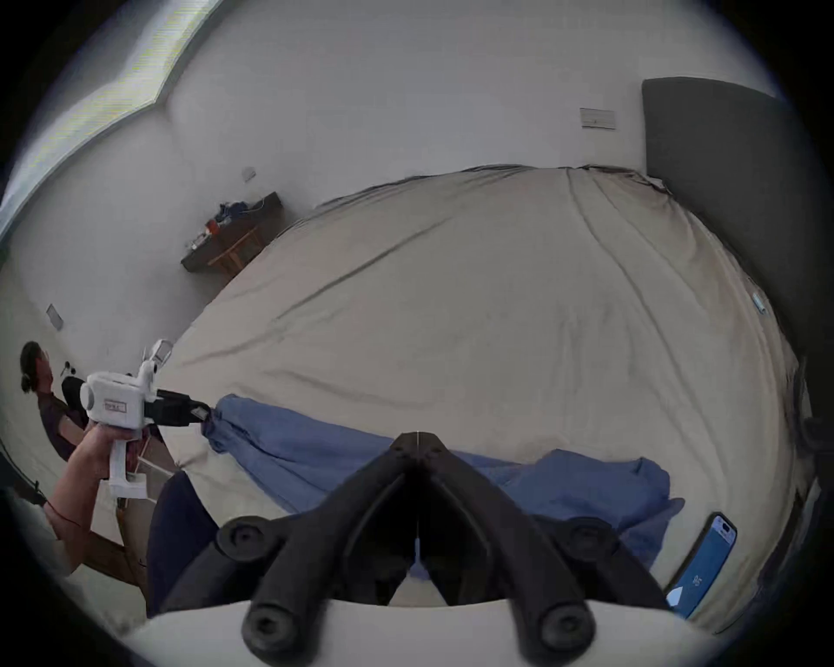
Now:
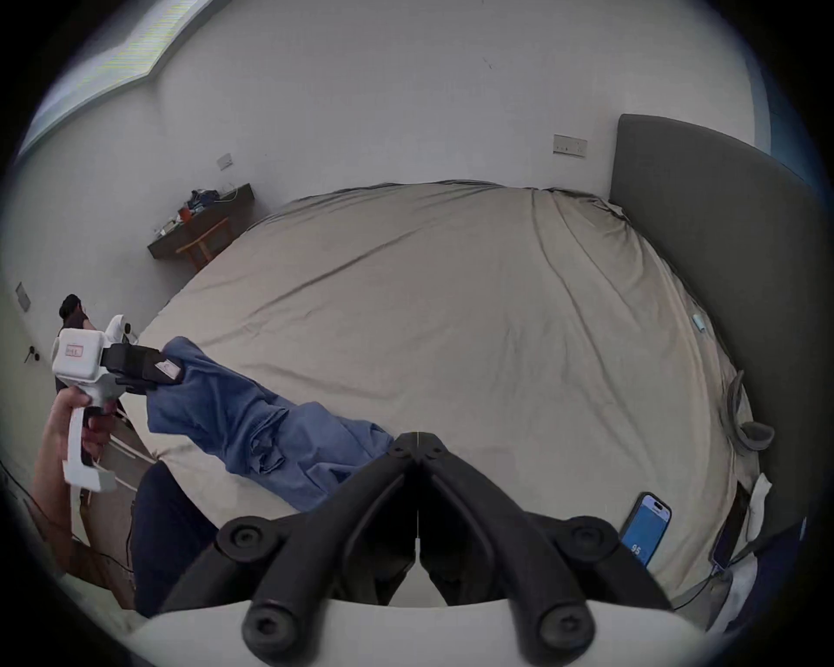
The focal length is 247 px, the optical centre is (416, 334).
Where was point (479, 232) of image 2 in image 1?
[517, 214]
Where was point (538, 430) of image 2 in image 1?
[605, 444]
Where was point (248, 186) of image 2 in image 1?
[274, 195]
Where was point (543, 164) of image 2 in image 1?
[573, 140]
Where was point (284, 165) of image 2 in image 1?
[307, 170]
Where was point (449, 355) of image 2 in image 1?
[495, 353]
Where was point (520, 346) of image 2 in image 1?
[579, 338]
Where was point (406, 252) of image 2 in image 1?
[439, 241]
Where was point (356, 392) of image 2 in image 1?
[385, 401]
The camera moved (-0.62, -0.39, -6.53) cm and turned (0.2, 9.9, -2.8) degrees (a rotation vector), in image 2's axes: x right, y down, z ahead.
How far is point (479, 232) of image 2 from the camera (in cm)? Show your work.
Same point in image 1: (517, 214)
Lens distortion: too large to triangulate
Estimated depth ≈ 69.1 cm
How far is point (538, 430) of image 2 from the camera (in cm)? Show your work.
Same point in image 1: (605, 444)
Lens distortion: too large to triangulate
Estimated depth ≈ 29.4 cm
